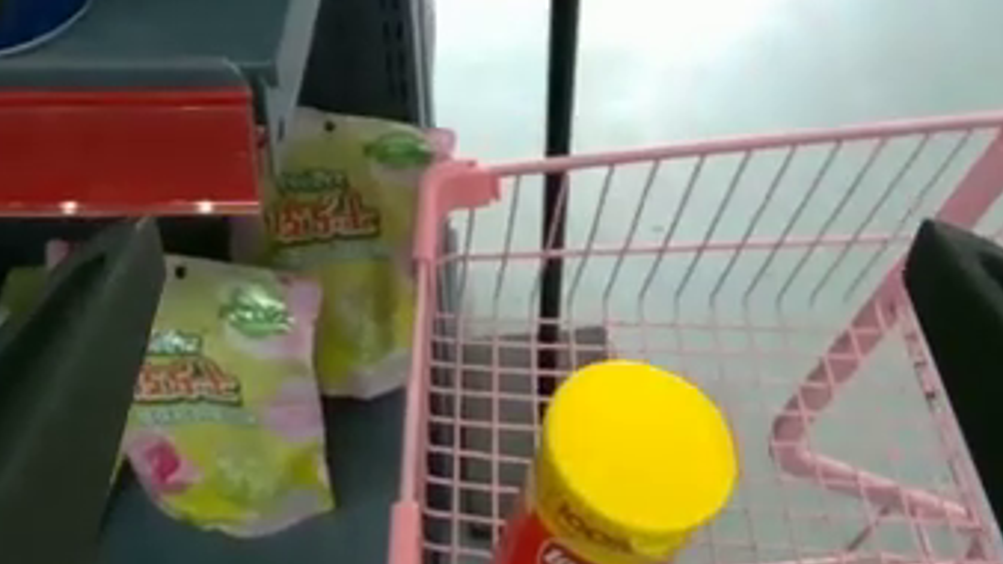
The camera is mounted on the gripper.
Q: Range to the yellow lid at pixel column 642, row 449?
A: The depth is 34.5 cm.
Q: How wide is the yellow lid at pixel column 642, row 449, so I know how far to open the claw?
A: Around 6.7 cm across.
